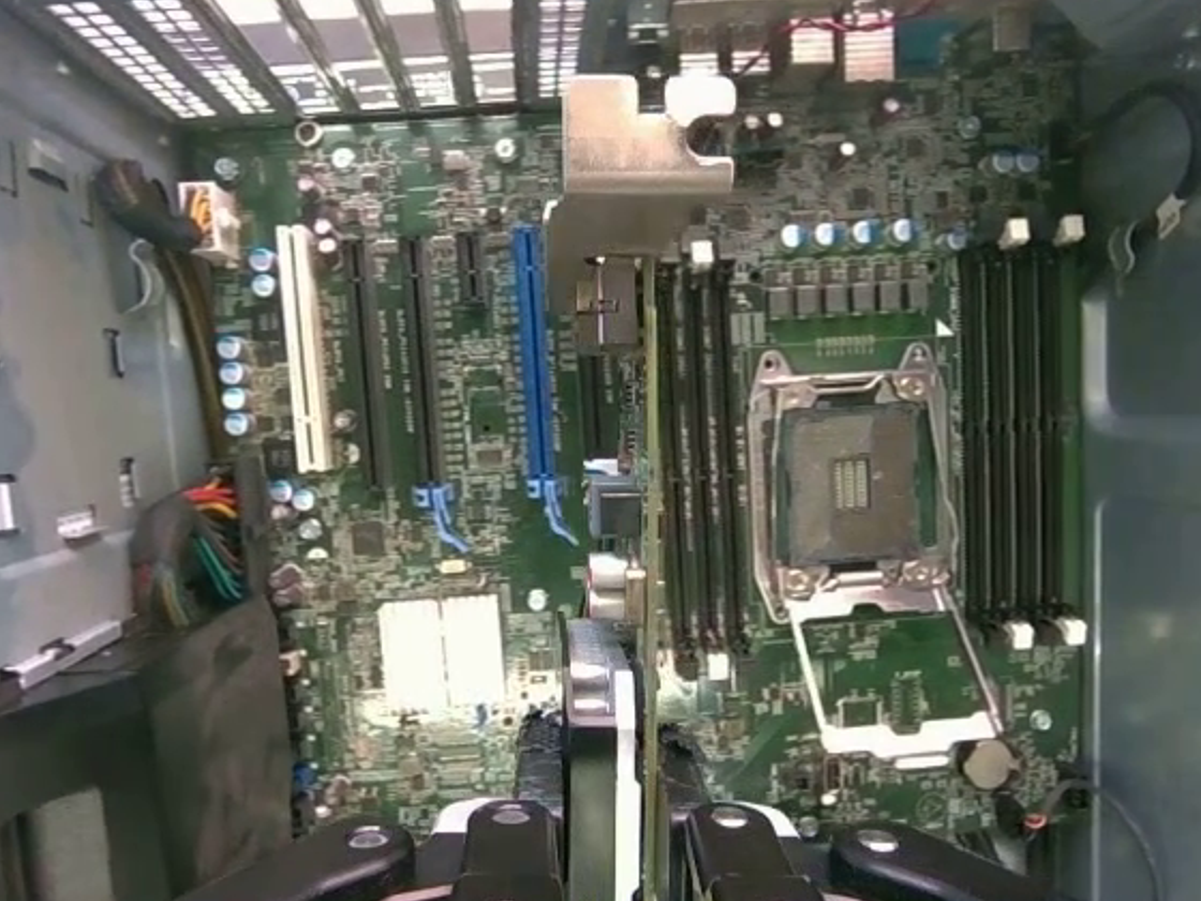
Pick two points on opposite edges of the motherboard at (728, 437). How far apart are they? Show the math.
Real size ≈ 31.4 cm
Edges: (239, 449), (1075, 429)
Apparent size = √((1075 - 239)² + (449 - 429)²) = 836 px
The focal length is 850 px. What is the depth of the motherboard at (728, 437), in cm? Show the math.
Distance from the camera = focal length · real size / apparent size = 850 · 31.4 / 836 = 31.9 cm
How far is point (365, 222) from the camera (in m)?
0.304
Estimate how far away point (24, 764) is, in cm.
17.8
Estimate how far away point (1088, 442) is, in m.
0.319
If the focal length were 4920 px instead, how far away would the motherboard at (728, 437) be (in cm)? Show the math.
Distance from the camera = focal length · real size / apparent size = 4920 · 31.4 / 836 = 184.8 cm
